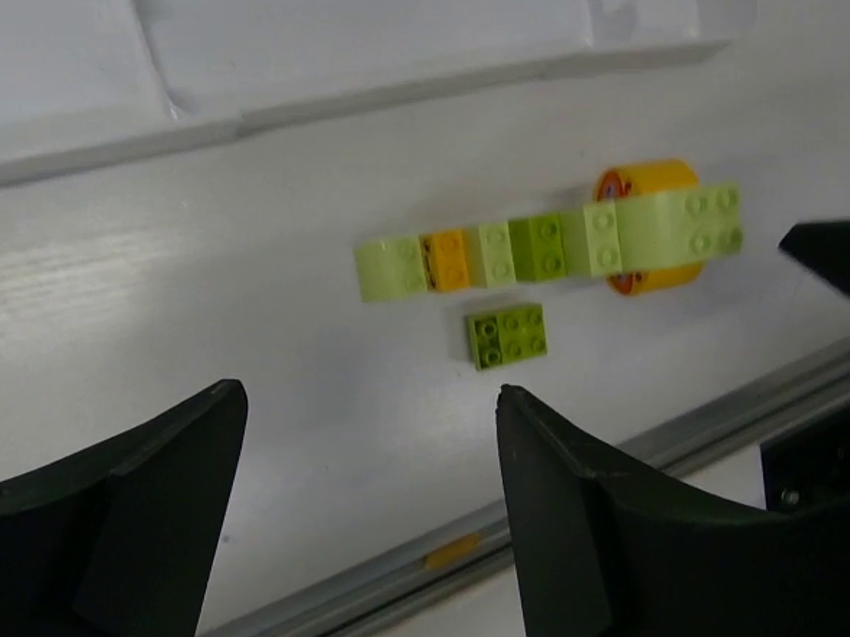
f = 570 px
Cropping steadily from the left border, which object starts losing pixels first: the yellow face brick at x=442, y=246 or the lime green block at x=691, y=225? the yellow face brick
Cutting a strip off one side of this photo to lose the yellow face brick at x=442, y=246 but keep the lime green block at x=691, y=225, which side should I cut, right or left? left
